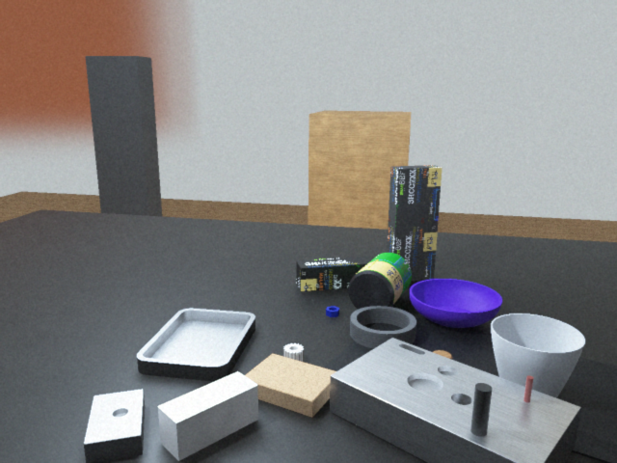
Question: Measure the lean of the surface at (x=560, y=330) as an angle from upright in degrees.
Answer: 10 degrees.

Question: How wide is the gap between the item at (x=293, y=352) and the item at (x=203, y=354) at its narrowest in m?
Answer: 0.058 meters.

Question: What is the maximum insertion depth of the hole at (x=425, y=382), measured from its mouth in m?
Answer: 0.007 meters.

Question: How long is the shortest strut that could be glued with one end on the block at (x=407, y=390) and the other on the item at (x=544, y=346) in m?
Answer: 0.032 meters.

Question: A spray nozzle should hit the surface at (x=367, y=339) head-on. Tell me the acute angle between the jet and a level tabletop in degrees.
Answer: 0 degrees.

